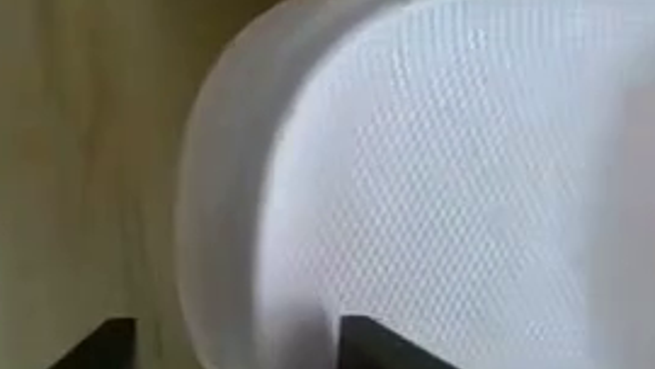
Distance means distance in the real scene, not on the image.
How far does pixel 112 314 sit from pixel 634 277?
10.0 cm

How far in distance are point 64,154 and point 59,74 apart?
0.64 inches

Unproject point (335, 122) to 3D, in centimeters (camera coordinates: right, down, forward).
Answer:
(0.1, -0.8, 10.9)

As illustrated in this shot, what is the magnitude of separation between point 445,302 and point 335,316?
19 mm

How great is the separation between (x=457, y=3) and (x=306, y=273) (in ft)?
0.137

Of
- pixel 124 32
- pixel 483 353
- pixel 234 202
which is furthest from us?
pixel 124 32

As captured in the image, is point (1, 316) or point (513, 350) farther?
point (1, 316)

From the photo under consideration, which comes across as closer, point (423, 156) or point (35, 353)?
point (423, 156)

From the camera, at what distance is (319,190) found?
109 mm

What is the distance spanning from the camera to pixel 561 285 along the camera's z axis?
0.132 m

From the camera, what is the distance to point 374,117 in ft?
0.366

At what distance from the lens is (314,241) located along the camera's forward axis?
11.0 cm

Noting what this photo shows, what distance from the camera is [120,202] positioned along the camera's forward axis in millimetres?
160

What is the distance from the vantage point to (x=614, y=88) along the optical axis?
12.7 cm

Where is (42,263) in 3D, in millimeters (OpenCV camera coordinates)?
(-59, 16, 157)

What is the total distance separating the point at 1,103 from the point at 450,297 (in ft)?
0.297

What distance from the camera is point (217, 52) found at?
0.527 ft

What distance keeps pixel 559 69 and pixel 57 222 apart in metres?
0.097

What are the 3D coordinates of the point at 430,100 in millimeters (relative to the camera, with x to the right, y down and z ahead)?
(14, -12, 115)

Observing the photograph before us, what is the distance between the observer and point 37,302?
0.158m

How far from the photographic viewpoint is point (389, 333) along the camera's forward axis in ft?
0.335

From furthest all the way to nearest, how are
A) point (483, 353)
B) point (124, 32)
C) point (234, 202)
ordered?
point (124, 32) > point (483, 353) > point (234, 202)
